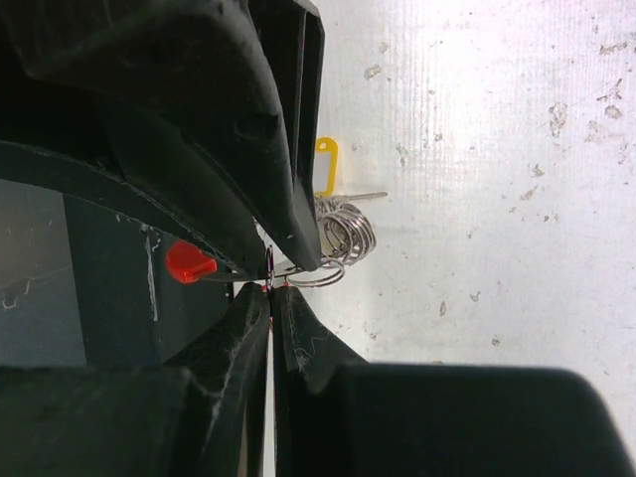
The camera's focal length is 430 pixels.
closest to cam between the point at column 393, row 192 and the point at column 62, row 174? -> point at column 62, row 174
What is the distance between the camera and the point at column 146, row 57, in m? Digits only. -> 0.049
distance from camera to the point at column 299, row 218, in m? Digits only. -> 0.123
